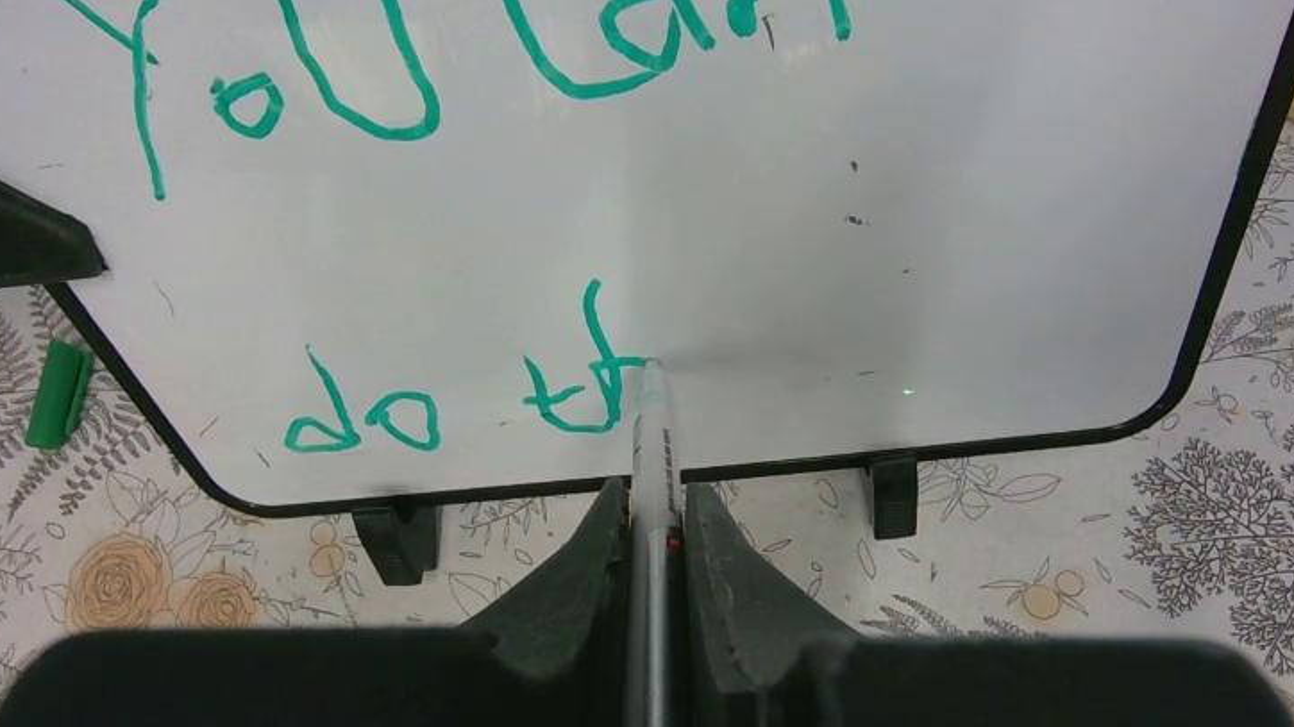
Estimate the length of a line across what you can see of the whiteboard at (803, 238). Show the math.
Real span ≈ 28.2 cm
Endpoints: (97, 238), (1216, 238)
Apparent span = 1216 - 97 = 1119 px
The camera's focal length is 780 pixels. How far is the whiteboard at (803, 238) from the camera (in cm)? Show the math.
Distance = focal length × real span / apparent span = 780 × 28.2 / 1119 = 19.7 cm
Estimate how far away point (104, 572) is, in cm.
27.8
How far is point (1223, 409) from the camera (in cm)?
25.4
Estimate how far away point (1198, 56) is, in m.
0.164
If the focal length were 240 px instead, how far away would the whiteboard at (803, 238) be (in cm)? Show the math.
Distance = focal length × real span / apparent span = 240 × 28.2 / 1119 = 6.0 cm
